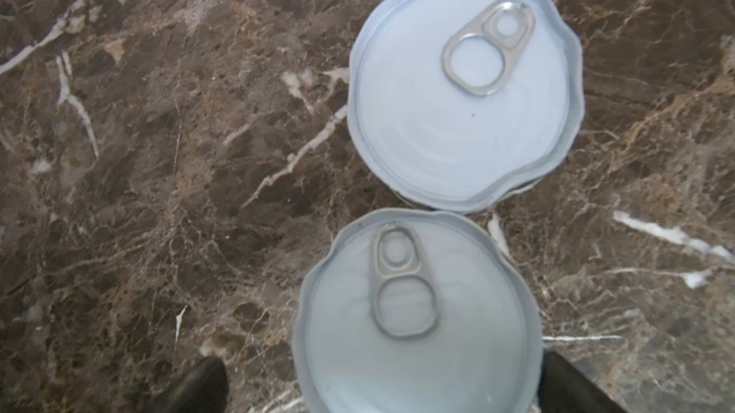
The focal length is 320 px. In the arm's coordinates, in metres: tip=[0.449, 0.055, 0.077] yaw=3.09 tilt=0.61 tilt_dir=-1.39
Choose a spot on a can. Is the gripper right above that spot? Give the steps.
Can: at (467, 100)
Spot straight below the gripper: (378, 367)
Gap right in the image ≈ 0.029 m
Gap up in the image ≈ 0.078 m
Image right, in the arm's axes = (cos(yaw), sin(yaw)) = (cos(3.09), sin(3.09)) = (-0.999, 0.052)
Image up, in the arm's axes = (-sin(yaw), cos(yaw)) = (-0.052, -0.999)
Move = gap right * image right + gap up * image up = 0.029 * (-0.999, 0.052) + 0.078 * (-0.052, -0.999) = (-0.033, -0.076) m
New position = tip + move = (0.449, 0.055) + (-0.033, -0.076) = (0.416, -0.021) m
Distance to move = sqrt((-0.033)^2 + (-0.076)^2) = 0.083 m
Lined up (within 0.02 m)? 0.083 >= 0.02, so no
